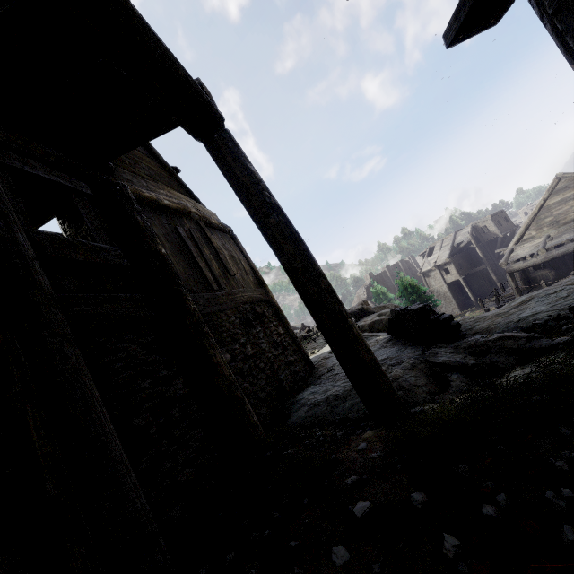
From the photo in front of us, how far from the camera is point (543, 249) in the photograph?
17.8 m

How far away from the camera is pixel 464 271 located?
130 ft

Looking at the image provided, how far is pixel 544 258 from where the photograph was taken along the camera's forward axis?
702 inches

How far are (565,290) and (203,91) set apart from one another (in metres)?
6.52

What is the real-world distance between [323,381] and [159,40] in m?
6.70

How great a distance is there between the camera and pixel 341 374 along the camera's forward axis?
22.4ft

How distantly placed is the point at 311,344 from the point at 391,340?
25.5ft

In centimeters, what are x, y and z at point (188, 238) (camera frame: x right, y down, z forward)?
(-217, -108, 636)

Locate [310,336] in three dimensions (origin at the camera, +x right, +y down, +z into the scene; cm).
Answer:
(162, 340, 1961)

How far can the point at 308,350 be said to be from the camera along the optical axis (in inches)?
557

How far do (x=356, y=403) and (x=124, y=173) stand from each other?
5.92 meters

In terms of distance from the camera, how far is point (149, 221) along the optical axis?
5.37m

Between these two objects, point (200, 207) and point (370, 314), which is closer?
point (200, 207)

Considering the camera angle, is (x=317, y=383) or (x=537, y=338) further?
(x=317, y=383)

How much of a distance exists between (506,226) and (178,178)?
149 feet

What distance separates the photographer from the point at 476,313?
34062 millimetres

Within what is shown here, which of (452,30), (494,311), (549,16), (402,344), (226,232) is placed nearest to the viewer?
(549,16)

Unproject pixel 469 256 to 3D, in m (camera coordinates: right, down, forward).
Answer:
(26.11, -4.43, 41.06)

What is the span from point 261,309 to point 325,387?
2.71 metres

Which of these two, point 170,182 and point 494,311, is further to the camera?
point 170,182

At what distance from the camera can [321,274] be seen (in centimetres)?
365

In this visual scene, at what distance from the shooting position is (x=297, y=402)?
567 centimetres

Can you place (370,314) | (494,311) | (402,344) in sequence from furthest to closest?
(370,314) → (402,344) → (494,311)
